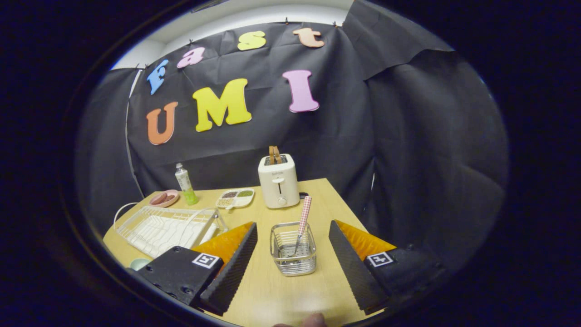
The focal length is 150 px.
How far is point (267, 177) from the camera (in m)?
0.450
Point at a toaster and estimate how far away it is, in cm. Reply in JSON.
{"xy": [277, 174], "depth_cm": 44.9}
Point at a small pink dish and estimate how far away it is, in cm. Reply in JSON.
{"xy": [172, 192], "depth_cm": 63.5}
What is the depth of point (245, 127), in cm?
73.3
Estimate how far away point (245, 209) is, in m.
0.491
